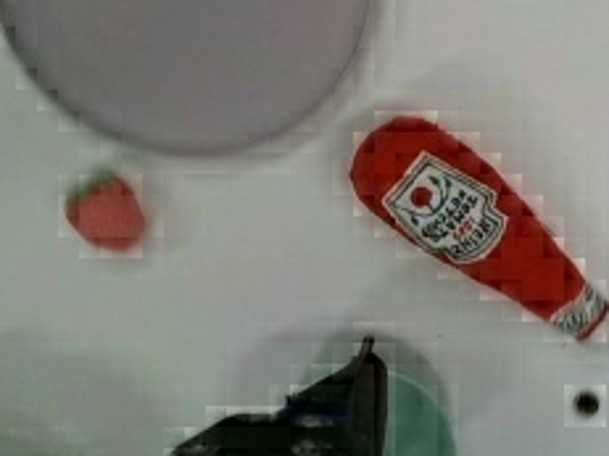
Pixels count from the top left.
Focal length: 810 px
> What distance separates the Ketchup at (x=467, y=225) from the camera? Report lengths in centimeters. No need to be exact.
51
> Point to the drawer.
drawer not found
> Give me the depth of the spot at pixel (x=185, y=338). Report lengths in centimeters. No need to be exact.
57
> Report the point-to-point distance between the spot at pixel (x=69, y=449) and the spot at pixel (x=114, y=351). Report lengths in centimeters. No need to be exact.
7
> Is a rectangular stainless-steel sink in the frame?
no
